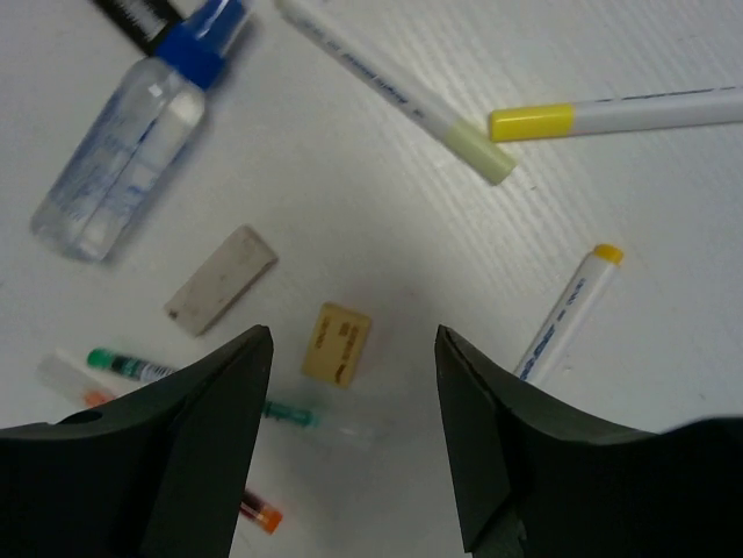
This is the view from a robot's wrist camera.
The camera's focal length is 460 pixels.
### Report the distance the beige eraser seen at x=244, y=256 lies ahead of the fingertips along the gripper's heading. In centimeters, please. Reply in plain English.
The approach depth from the fingertips to the beige eraser seen at x=244, y=256 is about 5.5 centimeters.

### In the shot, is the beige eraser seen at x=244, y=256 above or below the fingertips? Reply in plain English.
The beige eraser seen at x=244, y=256 appears above the fingertips in the shot.

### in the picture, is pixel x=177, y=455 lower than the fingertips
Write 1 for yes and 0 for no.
1.

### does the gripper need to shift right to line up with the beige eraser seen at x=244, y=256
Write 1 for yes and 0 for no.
0

